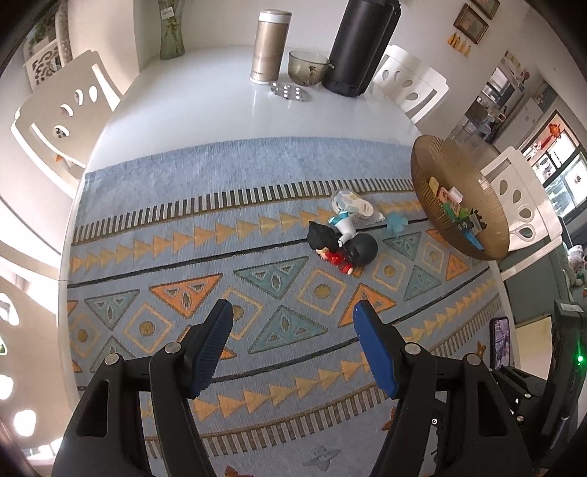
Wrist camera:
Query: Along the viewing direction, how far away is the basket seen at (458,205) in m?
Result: 0.347 meters
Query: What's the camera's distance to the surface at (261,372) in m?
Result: 0.197 meters
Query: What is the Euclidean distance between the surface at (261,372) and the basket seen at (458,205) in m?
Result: 0.438 meters
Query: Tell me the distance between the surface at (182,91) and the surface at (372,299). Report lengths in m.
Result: 0.556 meters
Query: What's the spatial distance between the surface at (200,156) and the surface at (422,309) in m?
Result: 0.385 meters
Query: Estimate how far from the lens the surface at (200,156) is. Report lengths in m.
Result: 0.298 meters
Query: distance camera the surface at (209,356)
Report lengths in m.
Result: 0.079 meters
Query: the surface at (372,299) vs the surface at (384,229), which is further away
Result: the surface at (384,229)
